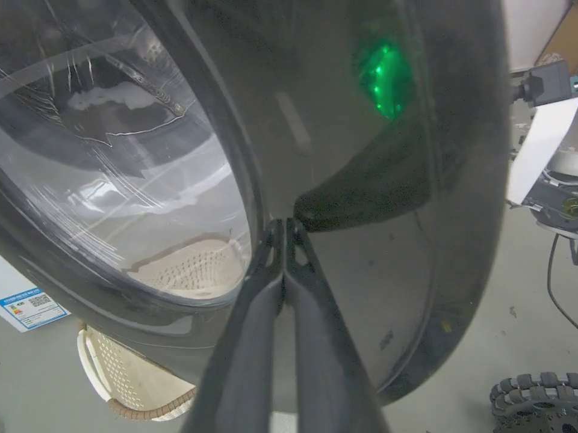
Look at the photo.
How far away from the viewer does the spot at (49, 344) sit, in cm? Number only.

53.7

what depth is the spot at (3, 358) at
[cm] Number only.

50.7

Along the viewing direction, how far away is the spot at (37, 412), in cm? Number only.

46.6

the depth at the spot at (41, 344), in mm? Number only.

535

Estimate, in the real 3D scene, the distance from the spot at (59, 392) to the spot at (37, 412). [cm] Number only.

3.9

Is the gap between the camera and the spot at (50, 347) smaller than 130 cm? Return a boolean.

true

